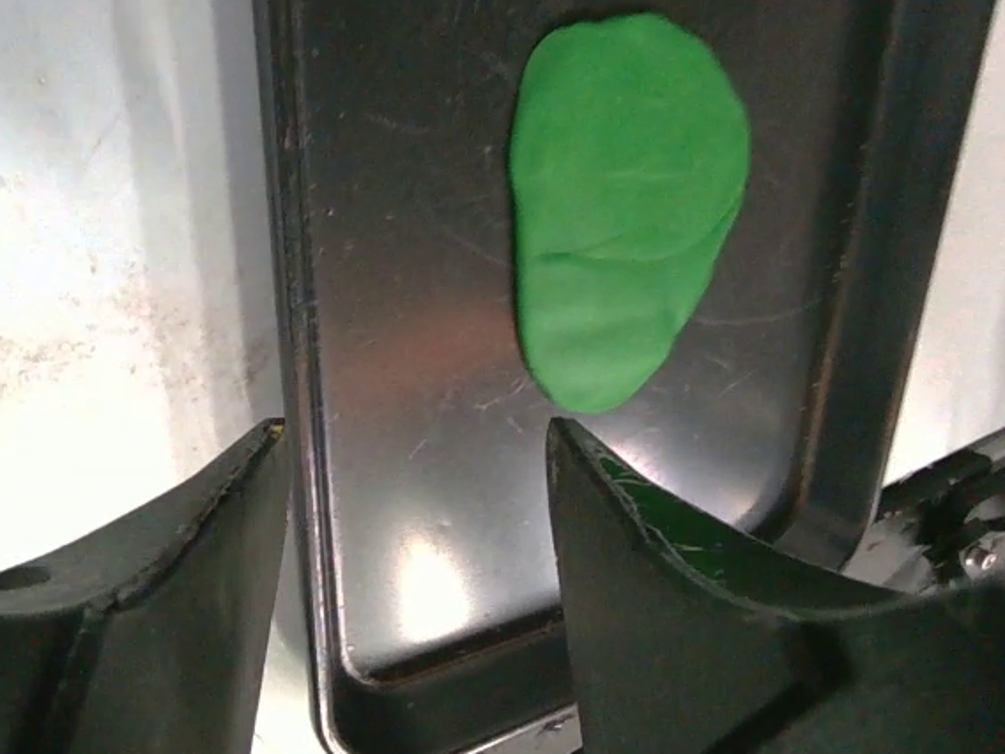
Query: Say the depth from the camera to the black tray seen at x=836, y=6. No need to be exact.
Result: It's 25 cm away.
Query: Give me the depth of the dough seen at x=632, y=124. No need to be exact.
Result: Approximately 22 cm.
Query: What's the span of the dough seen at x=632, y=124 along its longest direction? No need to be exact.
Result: I make the dough seen at x=632, y=124 about 12 cm.
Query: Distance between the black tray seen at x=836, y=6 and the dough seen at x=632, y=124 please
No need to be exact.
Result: My estimate is 9 cm.
